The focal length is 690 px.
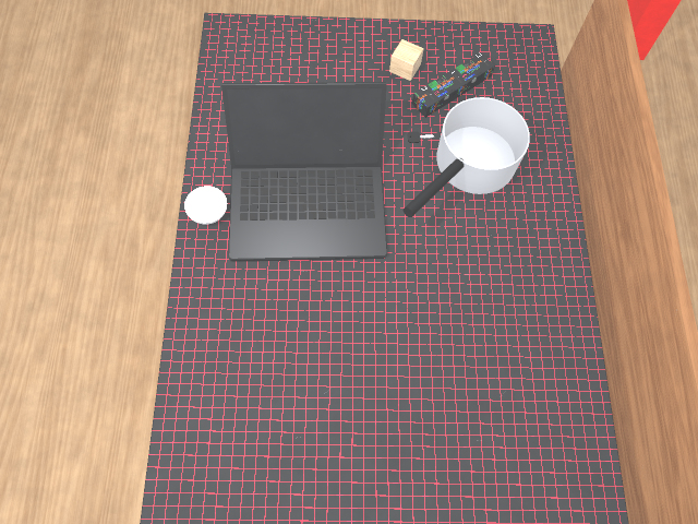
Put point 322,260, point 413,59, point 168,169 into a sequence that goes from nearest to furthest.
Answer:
point 322,260 < point 413,59 < point 168,169

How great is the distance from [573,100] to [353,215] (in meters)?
0.681

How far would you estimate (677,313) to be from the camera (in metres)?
1.134

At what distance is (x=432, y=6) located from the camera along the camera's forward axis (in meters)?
2.477

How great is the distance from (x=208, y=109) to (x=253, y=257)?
1.199 feet

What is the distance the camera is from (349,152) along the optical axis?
1362 millimetres

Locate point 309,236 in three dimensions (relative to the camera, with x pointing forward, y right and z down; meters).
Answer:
(1.319, -0.077, -0.049)

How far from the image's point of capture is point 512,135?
140.9 centimetres

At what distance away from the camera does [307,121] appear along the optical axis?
131.0 cm

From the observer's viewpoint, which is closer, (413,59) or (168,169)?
(413,59)

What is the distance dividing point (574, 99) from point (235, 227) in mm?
885

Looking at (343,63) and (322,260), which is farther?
(343,63)

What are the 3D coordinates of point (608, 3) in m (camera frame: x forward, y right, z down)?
(1.452, 0.549, -0.547)

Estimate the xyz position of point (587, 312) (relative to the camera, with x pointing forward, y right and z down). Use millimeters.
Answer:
(1288, 448, 95)

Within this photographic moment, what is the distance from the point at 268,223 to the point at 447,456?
544 millimetres

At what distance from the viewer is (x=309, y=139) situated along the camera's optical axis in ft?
4.387

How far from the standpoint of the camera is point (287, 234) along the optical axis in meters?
1.320

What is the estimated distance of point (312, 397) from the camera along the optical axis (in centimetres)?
120.2

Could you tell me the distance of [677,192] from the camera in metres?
2.186

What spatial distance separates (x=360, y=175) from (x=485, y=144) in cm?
27.7

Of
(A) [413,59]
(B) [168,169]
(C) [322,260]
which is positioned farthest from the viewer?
(B) [168,169]

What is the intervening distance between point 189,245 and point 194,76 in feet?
3.846

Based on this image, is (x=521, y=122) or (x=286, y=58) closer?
(x=521, y=122)
